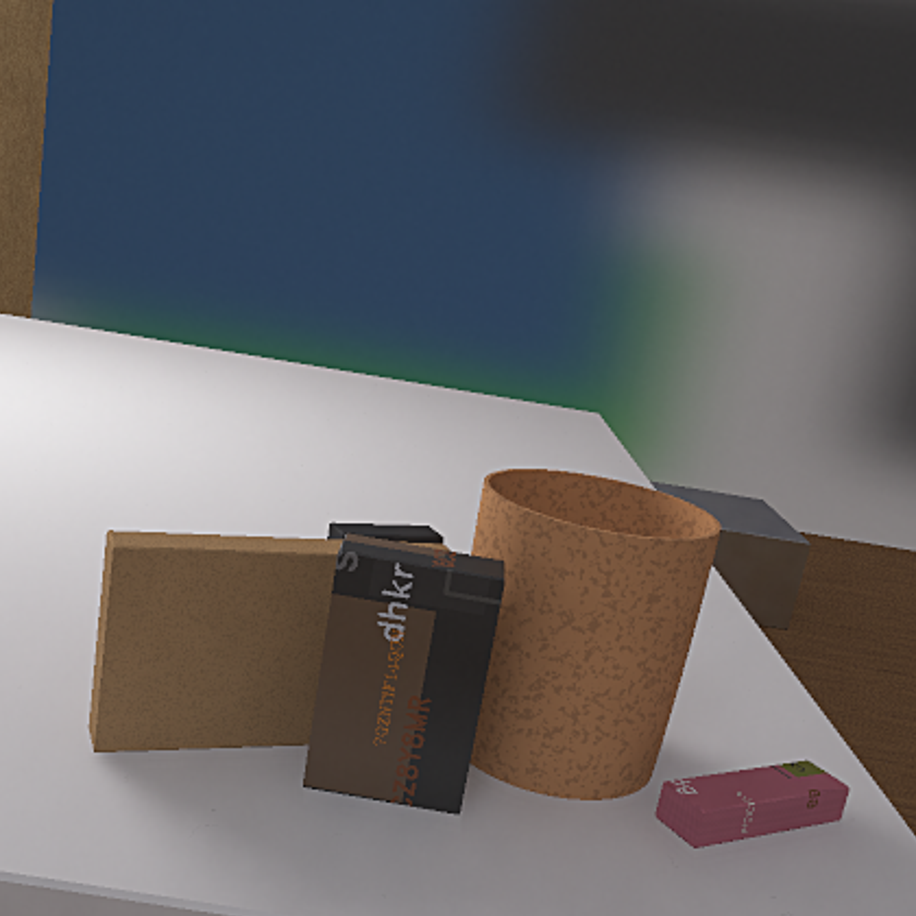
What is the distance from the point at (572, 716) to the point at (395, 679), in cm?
7.8
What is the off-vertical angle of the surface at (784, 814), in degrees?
0
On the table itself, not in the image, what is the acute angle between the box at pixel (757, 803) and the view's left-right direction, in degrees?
31
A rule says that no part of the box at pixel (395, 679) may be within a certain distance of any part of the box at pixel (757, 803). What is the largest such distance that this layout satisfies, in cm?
8.0
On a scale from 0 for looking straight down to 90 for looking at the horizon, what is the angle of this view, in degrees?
78
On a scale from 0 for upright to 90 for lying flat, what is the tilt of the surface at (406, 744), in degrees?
0
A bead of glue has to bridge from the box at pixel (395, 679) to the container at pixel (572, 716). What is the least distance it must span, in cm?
1.5
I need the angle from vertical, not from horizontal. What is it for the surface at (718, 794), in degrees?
90
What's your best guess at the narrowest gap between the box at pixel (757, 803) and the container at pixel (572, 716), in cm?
1.7
